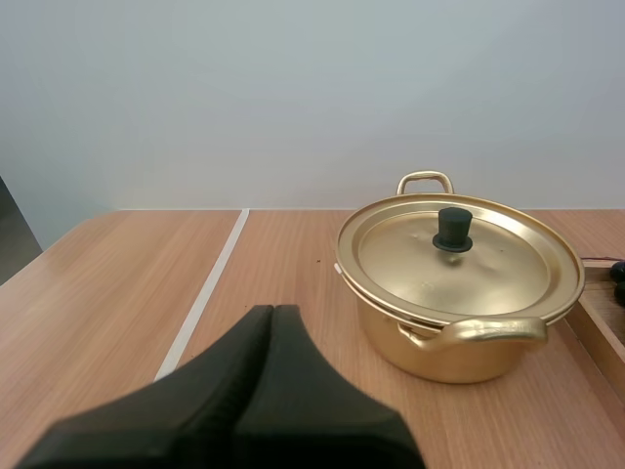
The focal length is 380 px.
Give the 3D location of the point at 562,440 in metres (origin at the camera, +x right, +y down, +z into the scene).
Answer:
(0.146, 0.124, 0.226)

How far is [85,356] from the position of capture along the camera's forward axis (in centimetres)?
29.8

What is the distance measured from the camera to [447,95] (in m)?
0.416

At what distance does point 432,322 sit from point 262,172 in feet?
1.060

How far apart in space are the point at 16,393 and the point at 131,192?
0.297 meters

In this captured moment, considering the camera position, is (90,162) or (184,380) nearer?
(184,380)

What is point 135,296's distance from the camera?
359 mm

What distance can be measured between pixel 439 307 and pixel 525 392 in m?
0.095

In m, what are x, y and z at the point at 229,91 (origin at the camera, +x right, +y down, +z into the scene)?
(-0.103, -0.162, 0.431)

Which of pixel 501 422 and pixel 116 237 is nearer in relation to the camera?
pixel 501 422

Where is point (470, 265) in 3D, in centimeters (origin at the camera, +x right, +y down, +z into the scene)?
(10.2, 2.2, 25.7)

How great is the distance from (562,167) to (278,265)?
13.81 inches

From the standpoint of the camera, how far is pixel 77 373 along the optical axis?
0.282 meters

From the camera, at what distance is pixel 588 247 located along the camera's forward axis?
39.9 cm

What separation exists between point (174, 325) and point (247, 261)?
106mm

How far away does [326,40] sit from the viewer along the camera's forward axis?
0.396 metres

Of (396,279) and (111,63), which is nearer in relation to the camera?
(396,279)

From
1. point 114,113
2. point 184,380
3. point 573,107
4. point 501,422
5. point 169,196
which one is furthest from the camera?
point 169,196

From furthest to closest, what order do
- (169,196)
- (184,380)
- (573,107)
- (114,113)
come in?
(169,196), (114,113), (573,107), (184,380)

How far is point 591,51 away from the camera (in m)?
0.383

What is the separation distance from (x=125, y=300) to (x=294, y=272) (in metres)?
0.162

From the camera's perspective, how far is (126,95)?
0.441 meters

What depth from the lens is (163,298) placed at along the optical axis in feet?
1.169
